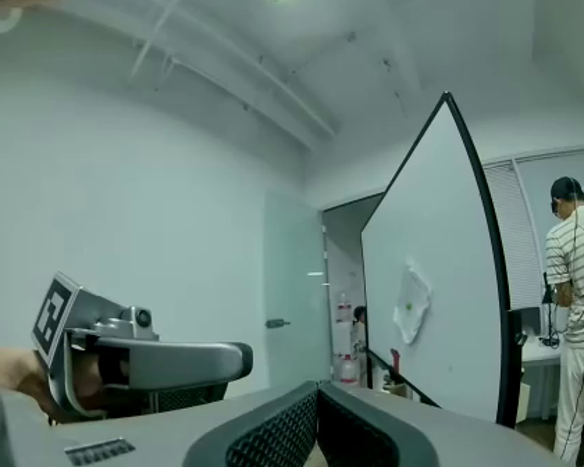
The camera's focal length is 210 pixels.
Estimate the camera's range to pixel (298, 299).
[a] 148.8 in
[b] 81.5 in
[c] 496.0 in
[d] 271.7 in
b
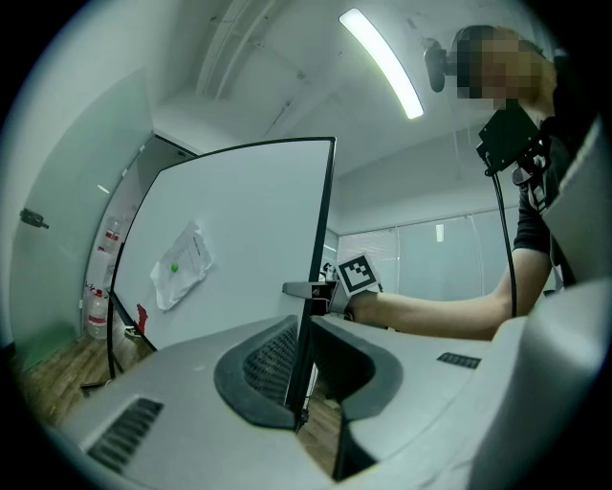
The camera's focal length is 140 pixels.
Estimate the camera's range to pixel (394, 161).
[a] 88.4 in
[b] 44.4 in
a
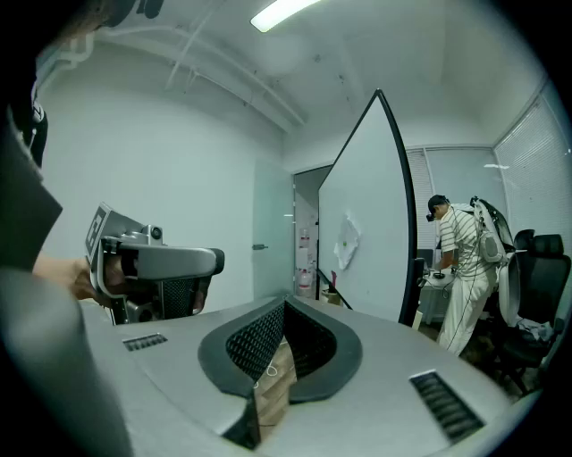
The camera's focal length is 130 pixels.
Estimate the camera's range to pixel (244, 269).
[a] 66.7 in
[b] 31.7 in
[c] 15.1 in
a
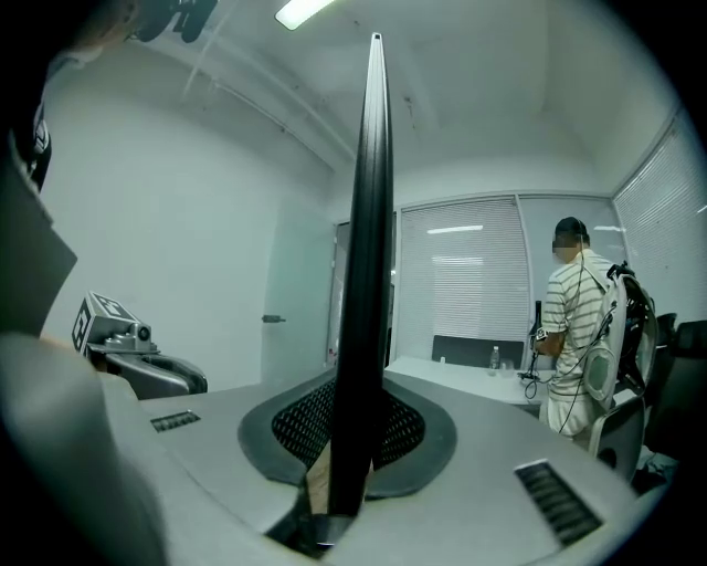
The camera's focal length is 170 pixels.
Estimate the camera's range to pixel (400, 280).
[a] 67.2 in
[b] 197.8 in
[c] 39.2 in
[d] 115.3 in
a
